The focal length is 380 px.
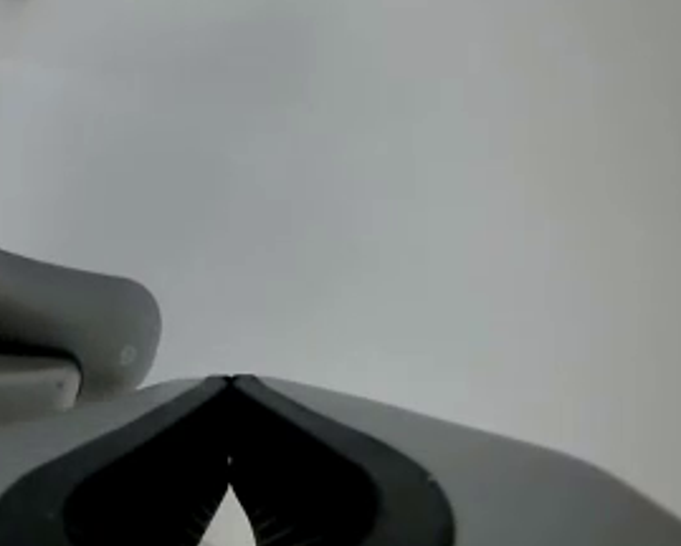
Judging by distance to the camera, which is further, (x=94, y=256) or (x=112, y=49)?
(x=112, y=49)

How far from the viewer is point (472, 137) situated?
53.0 cm

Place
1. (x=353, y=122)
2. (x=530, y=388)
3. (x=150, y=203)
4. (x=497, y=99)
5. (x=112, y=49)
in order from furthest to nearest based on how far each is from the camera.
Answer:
1. (x=112, y=49)
2. (x=150, y=203)
3. (x=353, y=122)
4. (x=497, y=99)
5. (x=530, y=388)

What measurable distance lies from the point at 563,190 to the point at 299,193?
14.72 inches

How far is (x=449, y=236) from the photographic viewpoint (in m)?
0.524

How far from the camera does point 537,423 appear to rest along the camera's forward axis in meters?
0.460

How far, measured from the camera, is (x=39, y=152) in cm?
89.7

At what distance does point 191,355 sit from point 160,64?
0.696 m

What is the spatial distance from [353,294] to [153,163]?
0.510m

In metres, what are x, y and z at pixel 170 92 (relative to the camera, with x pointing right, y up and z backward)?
(-0.372, 0.406, -0.736)

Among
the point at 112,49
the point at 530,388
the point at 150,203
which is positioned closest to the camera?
the point at 530,388

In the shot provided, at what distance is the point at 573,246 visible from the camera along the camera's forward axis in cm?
47.6

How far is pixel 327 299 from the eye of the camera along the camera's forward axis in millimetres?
560

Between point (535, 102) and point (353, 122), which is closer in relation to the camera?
point (535, 102)

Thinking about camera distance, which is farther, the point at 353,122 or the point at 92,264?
the point at 92,264

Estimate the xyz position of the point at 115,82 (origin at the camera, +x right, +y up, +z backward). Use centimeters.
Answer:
(-59.3, 50.9, -81.8)

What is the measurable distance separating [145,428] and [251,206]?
0.574 m

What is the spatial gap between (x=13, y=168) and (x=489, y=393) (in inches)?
55.87

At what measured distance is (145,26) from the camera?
822 millimetres

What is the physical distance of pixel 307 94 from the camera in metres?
0.622

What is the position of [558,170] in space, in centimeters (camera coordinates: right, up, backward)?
(29.3, 12.2, -49.0)

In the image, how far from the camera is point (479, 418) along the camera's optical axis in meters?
0.480

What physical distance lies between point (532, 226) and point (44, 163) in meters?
1.204
